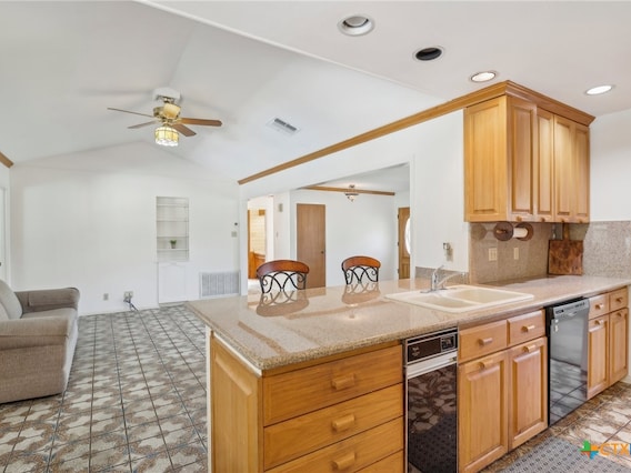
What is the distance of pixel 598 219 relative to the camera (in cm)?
311

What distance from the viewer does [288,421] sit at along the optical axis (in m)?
1.19

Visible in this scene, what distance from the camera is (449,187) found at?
2825 millimetres

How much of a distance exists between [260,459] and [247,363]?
1.01ft

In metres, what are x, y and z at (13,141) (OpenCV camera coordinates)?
(-3.72, -1.17, 4.25)

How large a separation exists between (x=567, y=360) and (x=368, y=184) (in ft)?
17.2

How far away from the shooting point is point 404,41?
1.83 meters

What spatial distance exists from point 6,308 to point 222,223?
3.97 m

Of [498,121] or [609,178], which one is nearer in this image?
[498,121]

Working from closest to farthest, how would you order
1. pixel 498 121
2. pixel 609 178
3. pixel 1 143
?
pixel 498 121
pixel 609 178
pixel 1 143

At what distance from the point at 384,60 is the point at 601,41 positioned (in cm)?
117

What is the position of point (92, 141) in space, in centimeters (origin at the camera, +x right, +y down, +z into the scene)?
(-342, -146, 529)

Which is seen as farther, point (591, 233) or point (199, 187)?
point (199, 187)

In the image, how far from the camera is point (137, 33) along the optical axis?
2.57 meters

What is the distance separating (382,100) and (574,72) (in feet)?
4.56

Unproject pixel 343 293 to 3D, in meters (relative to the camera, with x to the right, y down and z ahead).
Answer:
(0.20, 0.40, 2.38)

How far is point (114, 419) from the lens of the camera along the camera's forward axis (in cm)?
244

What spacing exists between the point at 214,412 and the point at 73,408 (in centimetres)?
171

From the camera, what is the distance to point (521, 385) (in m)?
1.94

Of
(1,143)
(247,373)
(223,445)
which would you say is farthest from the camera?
(1,143)

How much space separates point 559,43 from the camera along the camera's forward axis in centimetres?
189

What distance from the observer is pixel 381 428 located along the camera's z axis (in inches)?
55.5

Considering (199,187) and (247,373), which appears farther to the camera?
(199,187)
